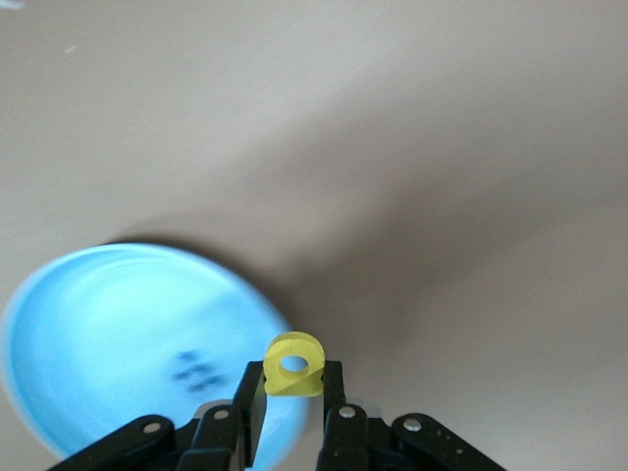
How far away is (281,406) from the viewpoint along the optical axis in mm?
259

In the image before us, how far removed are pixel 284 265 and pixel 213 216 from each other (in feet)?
0.177

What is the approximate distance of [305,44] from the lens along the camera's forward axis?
0.206m

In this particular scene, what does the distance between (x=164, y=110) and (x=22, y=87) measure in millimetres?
83

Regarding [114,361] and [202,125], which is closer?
[202,125]

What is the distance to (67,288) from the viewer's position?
0.244 metres

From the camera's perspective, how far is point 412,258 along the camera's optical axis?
0.790ft

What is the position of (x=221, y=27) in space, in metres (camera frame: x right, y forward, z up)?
(-0.052, 0.205, 0.115)

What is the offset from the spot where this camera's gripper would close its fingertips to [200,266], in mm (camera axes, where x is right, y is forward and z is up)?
(-60, 67, 46)

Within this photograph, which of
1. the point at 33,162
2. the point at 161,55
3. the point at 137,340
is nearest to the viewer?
the point at 161,55

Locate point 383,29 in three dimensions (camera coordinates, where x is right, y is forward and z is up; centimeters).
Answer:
(3.5, 20.2, 11.2)

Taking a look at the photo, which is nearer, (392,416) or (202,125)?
(202,125)

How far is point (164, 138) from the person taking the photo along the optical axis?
8.83 inches

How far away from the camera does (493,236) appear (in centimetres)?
23.4

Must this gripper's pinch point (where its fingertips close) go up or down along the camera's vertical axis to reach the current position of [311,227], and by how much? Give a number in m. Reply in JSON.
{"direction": "up", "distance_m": 0.070}

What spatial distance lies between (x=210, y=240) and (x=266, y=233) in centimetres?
3.6

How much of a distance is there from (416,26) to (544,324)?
0.202 metres

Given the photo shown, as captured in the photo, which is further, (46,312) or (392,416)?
(392,416)

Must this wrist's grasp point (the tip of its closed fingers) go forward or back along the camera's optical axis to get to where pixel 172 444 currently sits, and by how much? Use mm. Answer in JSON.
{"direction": "back", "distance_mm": 56}

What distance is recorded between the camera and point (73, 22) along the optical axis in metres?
0.207

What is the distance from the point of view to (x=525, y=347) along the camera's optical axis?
0.256 metres

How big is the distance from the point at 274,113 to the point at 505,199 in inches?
5.76

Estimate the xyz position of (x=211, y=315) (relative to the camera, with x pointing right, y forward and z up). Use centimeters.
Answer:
(-6.9, 24.9, -5.0)

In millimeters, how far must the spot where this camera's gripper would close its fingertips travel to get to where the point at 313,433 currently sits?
148

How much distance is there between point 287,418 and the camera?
0.845 ft

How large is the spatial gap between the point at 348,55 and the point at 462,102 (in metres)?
0.069

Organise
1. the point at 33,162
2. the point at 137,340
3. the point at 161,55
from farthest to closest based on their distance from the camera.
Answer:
1. the point at 137,340
2. the point at 33,162
3. the point at 161,55
